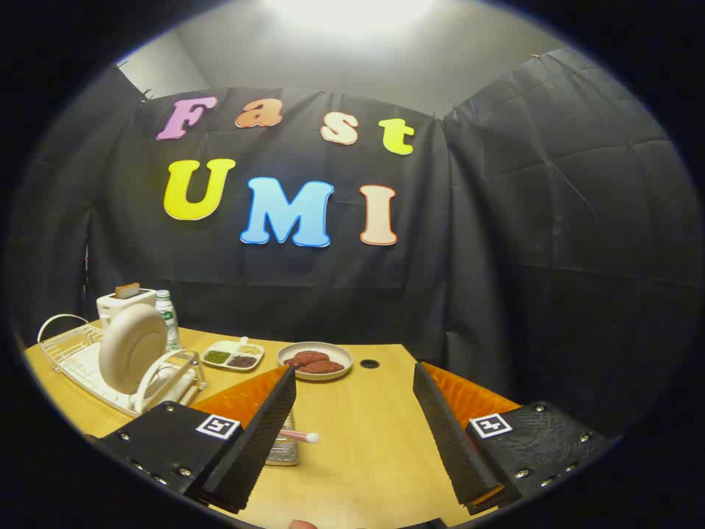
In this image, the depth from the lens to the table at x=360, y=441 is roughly 270 millimeters.
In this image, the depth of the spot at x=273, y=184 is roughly 913 millimeters.
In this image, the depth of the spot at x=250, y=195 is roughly 883 millimeters.
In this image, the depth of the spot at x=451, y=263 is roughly 1019 millimeters.
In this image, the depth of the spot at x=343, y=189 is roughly 997 millimeters.
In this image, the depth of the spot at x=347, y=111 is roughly 1040 millimeters.
